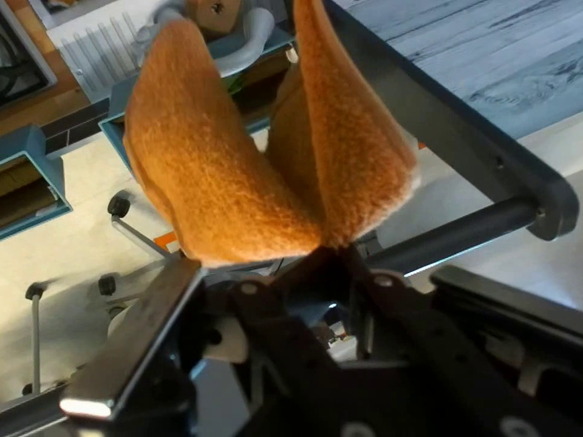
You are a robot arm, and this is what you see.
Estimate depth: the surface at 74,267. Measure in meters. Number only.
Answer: 1.47
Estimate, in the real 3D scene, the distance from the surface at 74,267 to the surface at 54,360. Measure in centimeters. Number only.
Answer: 50
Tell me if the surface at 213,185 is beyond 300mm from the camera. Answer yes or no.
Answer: No
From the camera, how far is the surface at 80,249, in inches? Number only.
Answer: 56
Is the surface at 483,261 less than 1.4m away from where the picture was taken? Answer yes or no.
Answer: No
